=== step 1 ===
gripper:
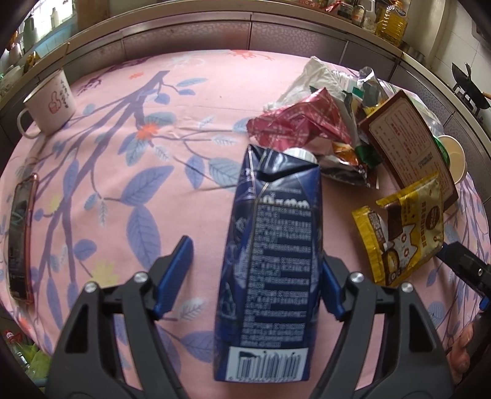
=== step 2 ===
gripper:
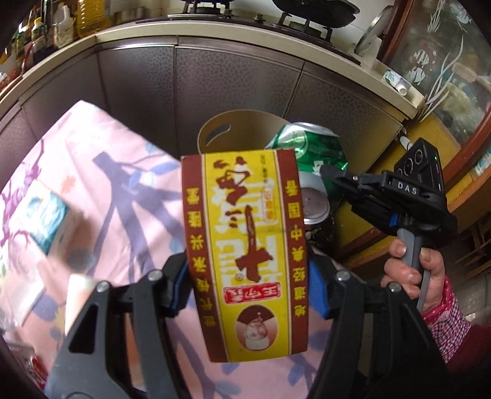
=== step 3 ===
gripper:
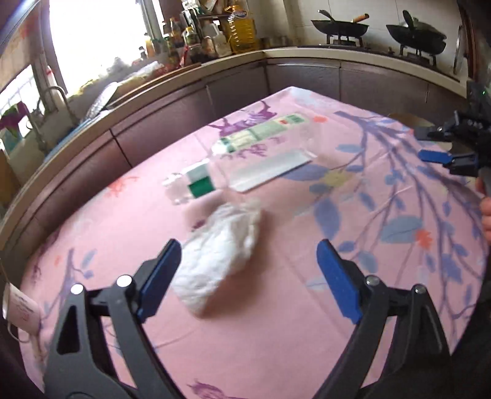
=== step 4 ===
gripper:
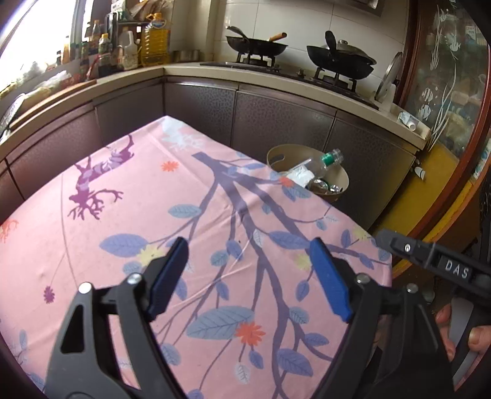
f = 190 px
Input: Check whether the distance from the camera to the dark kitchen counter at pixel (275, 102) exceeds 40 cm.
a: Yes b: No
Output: a
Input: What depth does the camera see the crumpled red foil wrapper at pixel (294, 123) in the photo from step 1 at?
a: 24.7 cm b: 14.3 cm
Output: b
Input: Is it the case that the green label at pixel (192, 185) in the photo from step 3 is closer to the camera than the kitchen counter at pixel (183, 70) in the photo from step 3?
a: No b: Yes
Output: b
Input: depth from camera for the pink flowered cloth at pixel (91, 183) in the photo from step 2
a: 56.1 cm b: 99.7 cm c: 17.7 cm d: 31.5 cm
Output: c
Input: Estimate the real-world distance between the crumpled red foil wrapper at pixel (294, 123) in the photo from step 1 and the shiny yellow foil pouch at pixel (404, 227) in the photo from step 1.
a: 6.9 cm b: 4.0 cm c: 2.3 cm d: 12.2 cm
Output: d
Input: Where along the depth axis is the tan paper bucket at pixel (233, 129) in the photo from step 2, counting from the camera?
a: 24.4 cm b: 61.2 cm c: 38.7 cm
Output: c
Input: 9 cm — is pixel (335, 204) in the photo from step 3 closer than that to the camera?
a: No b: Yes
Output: a
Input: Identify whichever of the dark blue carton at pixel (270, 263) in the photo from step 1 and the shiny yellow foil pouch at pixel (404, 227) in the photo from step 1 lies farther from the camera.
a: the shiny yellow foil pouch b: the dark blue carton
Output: a
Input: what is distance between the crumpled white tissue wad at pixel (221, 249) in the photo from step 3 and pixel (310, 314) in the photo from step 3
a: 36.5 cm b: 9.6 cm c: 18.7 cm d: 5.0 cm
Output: b
